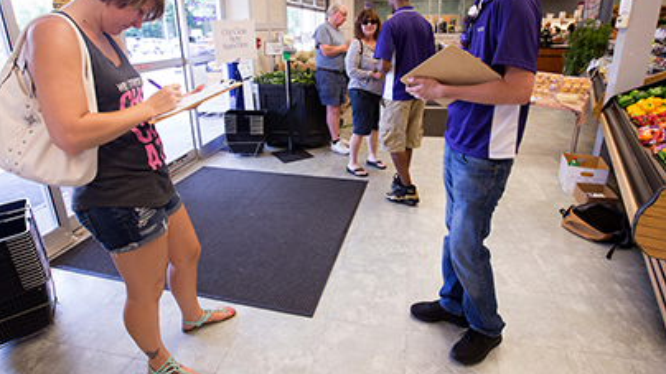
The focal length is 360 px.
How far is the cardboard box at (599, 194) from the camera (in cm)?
293.2
